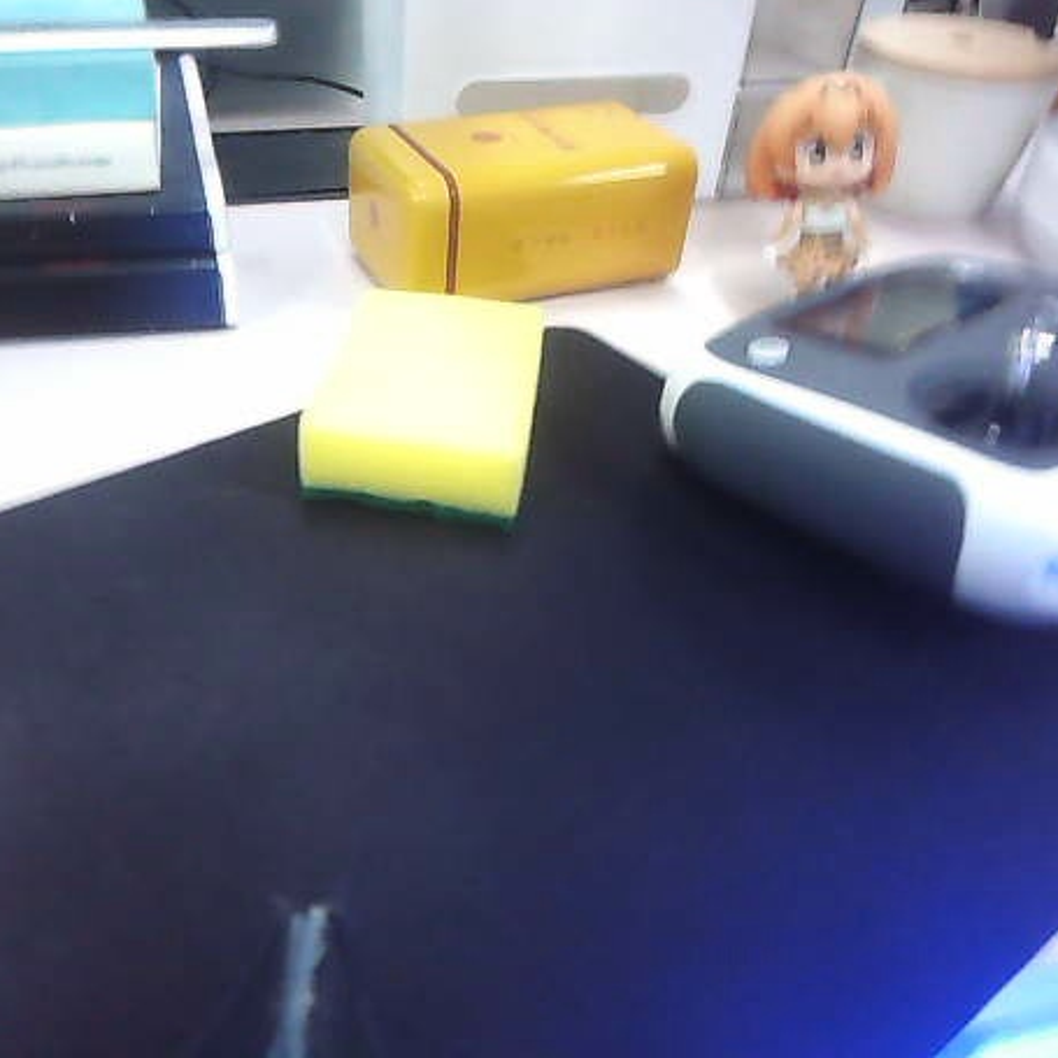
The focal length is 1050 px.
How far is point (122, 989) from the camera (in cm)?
21.5
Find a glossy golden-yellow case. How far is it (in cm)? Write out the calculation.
Position in the image: (561, 198)
Edges: (349, 222), (694, 185)
Span in pixels = √((694 - 349)² + (222 - 185)²) = 347 px
True span ≈ 15.5 cm
Distance = focal length · true span / span in pixels = 1050 · 15.5 / 347 = 46.9 cm
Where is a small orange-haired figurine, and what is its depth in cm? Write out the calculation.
Position in the image: (824, 138)
Edges: (750, 153), (862, 194)
Span in pixels = √((862 - 750)² + (194 - 153)²) = 119 px
True span ≈ 4.7 cm
Distance = focal length · true span / span in pixels = 1050 · 4.7 / 119 = 41.5 cm
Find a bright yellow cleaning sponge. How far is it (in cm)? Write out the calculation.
Position in the image: (417, 419)
Edges: (325, 385), (532, 416)
Span in pixels = √((532 - 325)² + (416 - 385)²) = 209 px
True span ≈ 6.8 cm
Distance = focal length · true span / span in pixels = 1050 · 6.8 / 209 = 34.2 cm
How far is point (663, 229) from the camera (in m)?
0.47
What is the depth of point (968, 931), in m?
0.23
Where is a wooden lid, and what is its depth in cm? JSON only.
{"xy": [942, 45], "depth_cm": 53.0}
